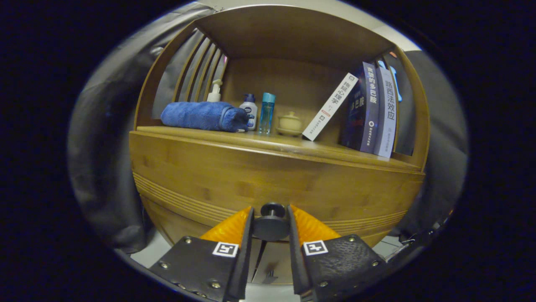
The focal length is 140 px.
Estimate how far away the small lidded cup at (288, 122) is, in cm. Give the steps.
Real size: about 6.9 cm
Edge pixels: (278, 122), (302, 124)
Size in the image = sqrt((302 - 278)^2 + (124 - 122)^2) = 24 px
Depth = focal length * real size / size in the image = 140 * 6.9 / 24 = 40.2 cm
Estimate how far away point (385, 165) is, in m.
0.137
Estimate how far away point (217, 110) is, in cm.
20.2
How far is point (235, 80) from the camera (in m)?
0.445
